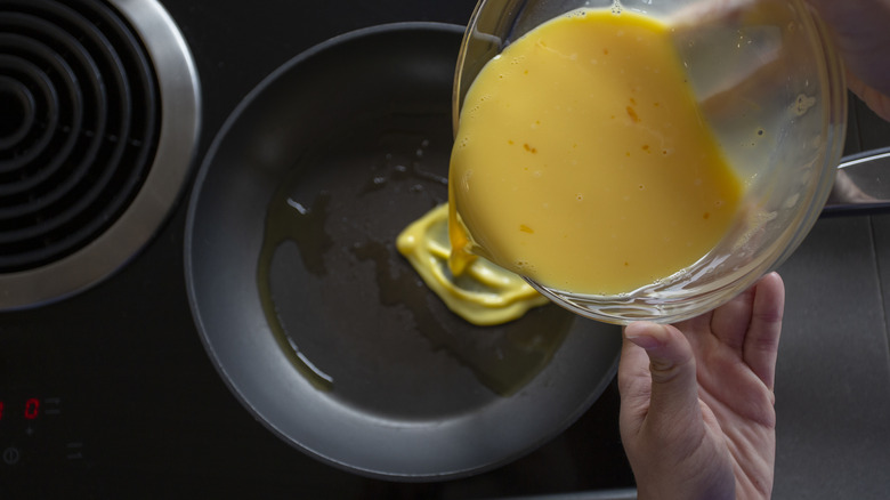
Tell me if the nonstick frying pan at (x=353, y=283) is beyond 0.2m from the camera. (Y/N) Y
